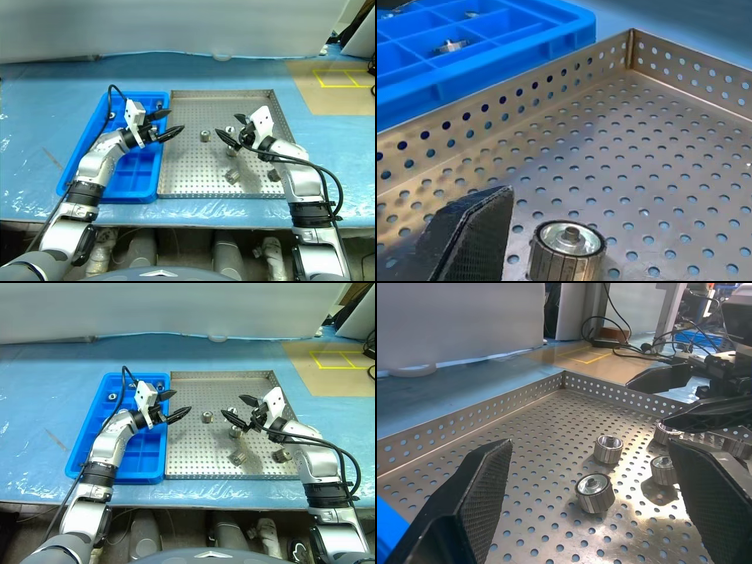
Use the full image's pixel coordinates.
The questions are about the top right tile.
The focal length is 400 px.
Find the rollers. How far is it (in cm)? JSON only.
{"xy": [567, 256], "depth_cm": 17.8}
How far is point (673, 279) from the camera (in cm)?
20.2
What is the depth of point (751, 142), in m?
0.292
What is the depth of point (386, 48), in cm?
31.8
